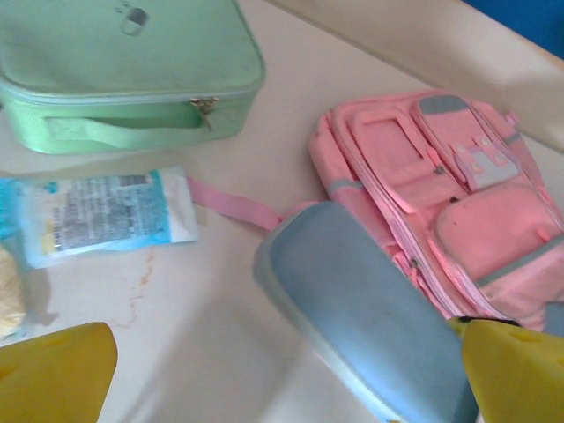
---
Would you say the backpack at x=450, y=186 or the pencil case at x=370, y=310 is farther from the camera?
Farther: the backpack
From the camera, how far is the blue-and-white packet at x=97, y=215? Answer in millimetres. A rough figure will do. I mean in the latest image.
About 328 mm from the camera.
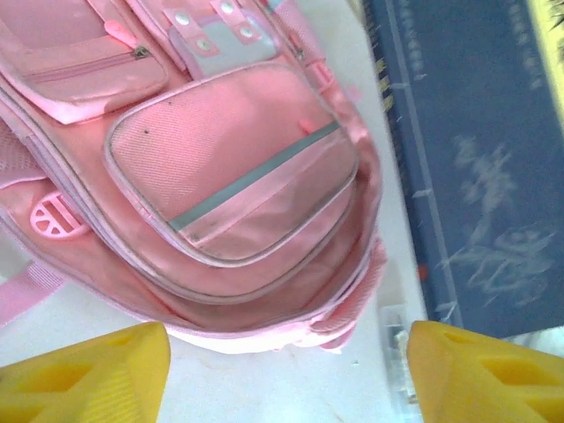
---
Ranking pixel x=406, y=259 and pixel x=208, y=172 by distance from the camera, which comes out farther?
I think pixel x=406, y=259.
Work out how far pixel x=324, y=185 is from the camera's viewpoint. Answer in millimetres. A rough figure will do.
Looks like 318 mm.
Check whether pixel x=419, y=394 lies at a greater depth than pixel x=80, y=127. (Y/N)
N.
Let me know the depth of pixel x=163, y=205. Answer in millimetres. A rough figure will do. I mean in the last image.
It's about 237 mm away.
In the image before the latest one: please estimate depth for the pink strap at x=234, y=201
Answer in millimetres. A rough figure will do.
I'd estimate 388 mm.
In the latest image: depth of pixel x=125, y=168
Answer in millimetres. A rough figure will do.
Roughly 233 mm from the viewpoint.
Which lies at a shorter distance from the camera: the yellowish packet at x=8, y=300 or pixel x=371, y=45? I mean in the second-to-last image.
The yellowish packet at x=8, y=300 is nearer the lens.
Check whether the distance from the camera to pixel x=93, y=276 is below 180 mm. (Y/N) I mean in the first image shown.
N.
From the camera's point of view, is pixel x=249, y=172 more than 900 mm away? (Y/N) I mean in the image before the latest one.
N.
